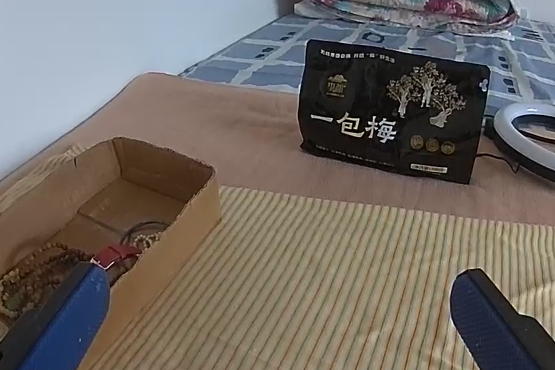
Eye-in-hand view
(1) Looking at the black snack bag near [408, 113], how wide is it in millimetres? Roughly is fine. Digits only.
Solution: 147
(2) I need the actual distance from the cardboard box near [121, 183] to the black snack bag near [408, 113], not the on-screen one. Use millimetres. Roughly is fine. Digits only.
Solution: 367
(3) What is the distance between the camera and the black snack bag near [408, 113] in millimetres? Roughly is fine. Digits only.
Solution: 486
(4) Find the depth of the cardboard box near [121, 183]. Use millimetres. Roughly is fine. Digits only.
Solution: 495
